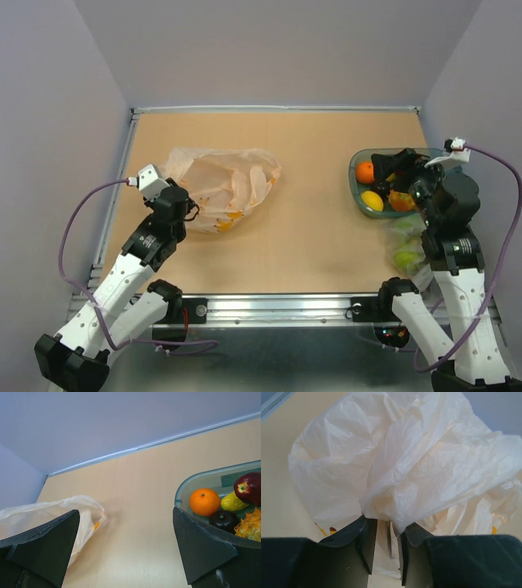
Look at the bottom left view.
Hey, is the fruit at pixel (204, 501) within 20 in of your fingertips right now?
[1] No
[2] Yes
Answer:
2
